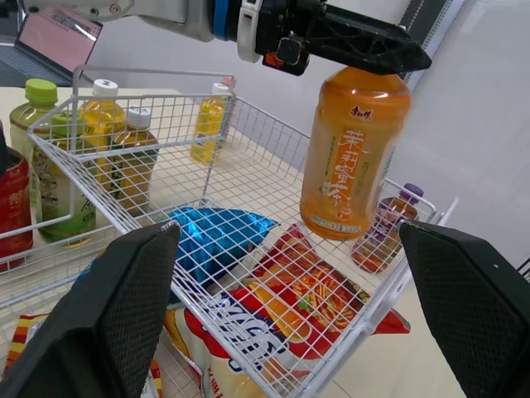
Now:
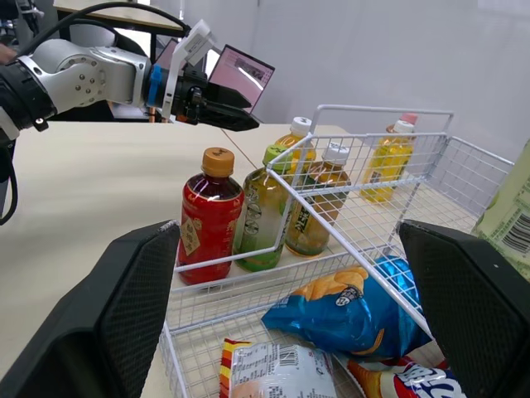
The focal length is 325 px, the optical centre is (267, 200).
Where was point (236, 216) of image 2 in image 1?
[20, 188]
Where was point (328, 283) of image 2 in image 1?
hidden
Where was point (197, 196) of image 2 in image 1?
out of view
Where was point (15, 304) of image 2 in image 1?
out of view
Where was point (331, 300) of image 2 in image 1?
hidden
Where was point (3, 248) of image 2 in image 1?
out of view
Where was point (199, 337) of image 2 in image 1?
out of view
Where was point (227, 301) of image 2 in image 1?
[28, 279]
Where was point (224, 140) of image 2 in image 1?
hidden
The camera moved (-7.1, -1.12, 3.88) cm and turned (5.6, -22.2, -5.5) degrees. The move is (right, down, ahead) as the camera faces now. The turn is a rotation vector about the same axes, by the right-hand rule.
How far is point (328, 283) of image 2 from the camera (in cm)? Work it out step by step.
In image 1: hidden, so can't triangulate
Depth by eye: about 30.1 cm
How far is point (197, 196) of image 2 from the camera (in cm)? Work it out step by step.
In image 1: out of view, so can't triangulate
Depth by eye: about 31.1 cm
